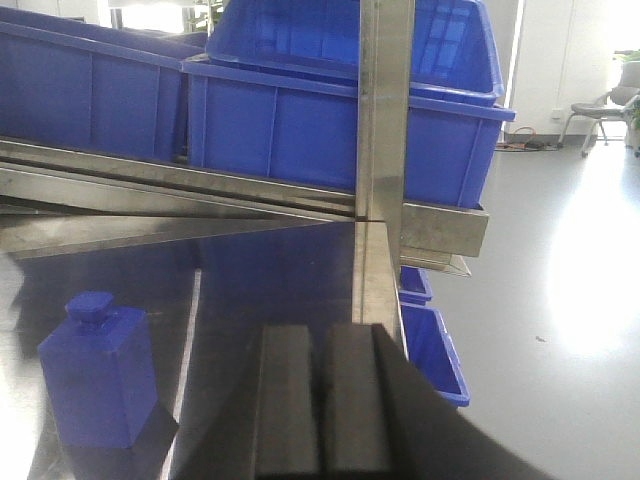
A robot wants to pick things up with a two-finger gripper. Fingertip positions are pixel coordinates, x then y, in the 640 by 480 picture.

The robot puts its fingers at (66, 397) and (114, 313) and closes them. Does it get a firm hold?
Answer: Yes

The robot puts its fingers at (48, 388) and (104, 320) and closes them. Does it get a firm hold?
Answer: Yes

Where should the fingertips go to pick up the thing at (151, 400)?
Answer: [[17, 364], [168, 329]]

